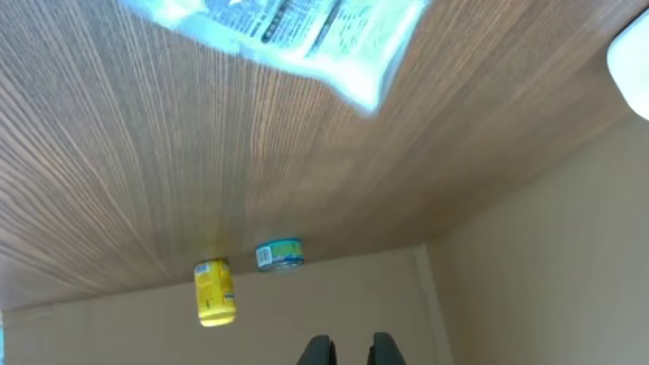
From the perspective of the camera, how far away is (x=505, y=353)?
0.788m

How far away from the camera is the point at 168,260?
71.9cm

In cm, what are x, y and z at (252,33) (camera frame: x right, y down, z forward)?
(-3.6, -7.6, 26.0)

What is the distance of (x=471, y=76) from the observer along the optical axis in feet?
1.165

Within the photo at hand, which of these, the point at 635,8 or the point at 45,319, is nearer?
the point at 635,8

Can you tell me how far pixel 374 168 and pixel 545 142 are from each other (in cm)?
19.4

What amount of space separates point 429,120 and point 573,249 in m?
0.325

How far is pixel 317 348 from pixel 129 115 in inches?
10.85

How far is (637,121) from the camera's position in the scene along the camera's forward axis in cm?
49.9

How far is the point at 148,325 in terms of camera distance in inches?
35.33

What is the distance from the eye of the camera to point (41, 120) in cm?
30.9

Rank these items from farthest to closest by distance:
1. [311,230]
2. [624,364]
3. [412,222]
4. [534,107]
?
[412,222] > [311,230] > [624,364] > [534,107]

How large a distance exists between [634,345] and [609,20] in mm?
399

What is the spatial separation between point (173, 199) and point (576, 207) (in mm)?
465

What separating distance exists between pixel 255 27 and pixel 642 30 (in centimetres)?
24.7

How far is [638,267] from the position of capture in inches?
20.49

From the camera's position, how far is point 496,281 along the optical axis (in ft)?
2.573

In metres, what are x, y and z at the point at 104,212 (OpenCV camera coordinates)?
(-0.206, 0.028, 0.485)

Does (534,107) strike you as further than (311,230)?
No

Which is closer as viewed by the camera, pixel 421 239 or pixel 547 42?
pixel 547 42

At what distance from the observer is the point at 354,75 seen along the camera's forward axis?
0.307 metres

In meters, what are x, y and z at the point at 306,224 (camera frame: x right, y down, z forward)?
(-0.023, 0.056, 0.676)

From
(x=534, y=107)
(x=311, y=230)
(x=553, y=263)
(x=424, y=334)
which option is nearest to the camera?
(x=534, y=107)
